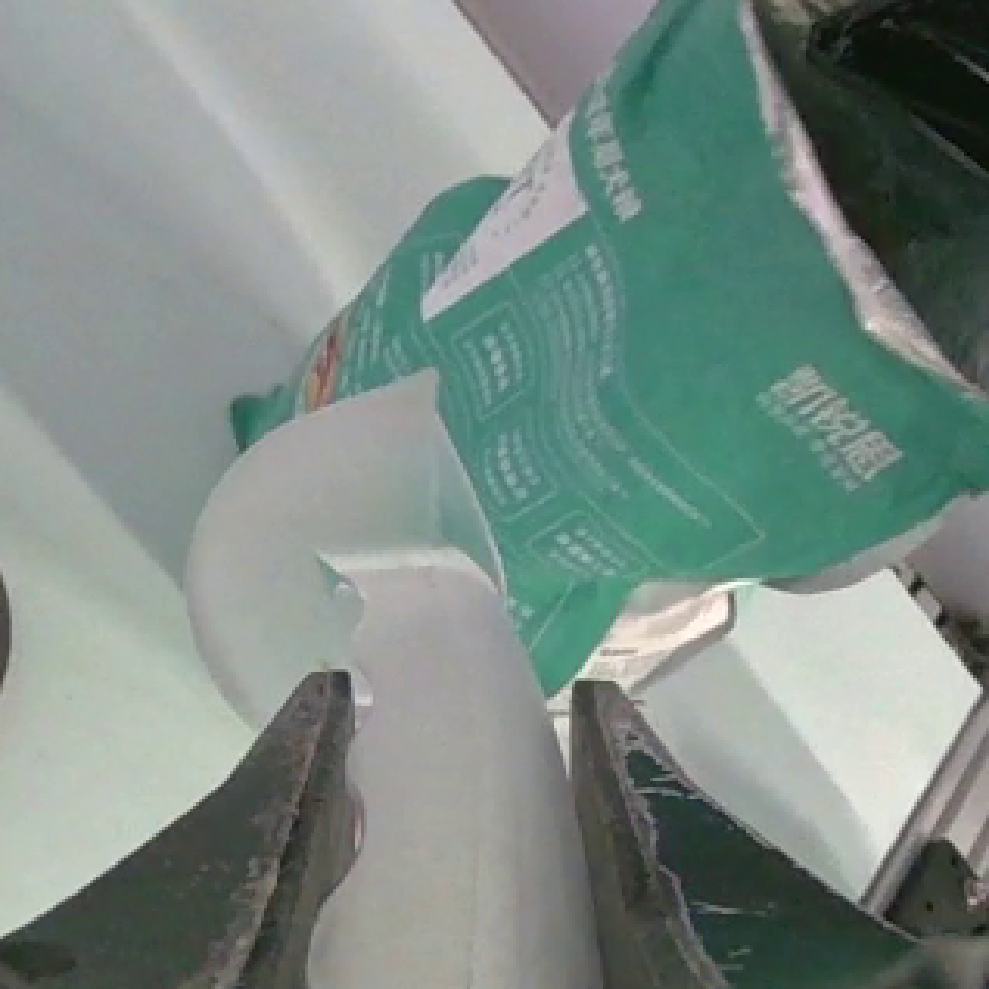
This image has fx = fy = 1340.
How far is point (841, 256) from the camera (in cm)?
32.4
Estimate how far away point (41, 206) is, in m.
0.63
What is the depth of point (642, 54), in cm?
37.1
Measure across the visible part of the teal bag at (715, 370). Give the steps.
Real span ≈ 15.6 cm
Endpoints: (524, 169), (891, 555)
Span in the image = √((891 − 524)² + (555 − 169)²) = 533 px
